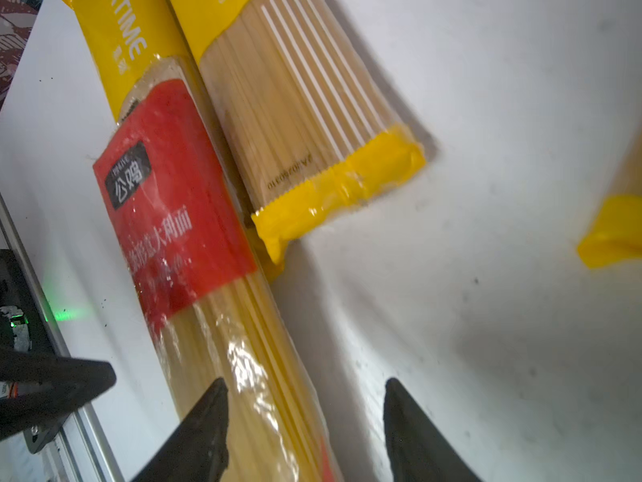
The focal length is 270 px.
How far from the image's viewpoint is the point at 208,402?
0.260 ft

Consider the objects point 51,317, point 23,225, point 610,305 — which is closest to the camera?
point 610,305

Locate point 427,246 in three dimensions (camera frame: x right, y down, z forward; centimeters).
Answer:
(5.1, 0.3, 13.5)

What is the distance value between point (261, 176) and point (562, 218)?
135mm

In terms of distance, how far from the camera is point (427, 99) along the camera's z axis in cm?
13.7

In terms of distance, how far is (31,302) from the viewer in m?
0.267

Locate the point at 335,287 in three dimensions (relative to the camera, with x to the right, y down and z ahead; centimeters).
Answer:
(0.8, 2.4, 15.2)

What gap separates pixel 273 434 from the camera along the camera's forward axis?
0.119 m

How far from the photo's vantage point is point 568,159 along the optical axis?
117mm

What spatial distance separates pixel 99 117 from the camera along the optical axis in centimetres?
23.9

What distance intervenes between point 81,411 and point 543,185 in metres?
0.366

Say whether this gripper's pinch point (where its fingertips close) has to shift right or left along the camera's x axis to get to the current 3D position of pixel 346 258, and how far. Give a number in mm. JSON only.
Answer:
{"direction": "right", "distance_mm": 20}

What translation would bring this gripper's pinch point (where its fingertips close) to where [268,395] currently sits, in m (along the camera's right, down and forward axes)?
(-0.018, 0.015, 0.026)

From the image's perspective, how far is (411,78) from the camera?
0.460 ft

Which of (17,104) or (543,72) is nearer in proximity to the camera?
(543,72)

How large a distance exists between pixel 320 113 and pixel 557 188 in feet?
0.349

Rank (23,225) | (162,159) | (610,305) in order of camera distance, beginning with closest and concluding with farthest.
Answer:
(610,305) → (162,159) → (23,225)

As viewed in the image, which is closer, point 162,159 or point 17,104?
point 162,159

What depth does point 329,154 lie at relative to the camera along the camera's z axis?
129mm

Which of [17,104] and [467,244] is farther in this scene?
[17,104]

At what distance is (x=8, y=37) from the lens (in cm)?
33.0

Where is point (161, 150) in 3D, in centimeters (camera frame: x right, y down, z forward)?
(-8.2, -4.3, 13.4)

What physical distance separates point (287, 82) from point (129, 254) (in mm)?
126

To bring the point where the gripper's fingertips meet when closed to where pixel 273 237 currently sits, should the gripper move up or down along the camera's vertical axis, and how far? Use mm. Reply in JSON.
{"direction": "up", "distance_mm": 51}

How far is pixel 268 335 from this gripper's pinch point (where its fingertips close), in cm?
3.8

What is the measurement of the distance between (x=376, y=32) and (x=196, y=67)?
11.7cm

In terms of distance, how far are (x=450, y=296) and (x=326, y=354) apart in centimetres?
7.0
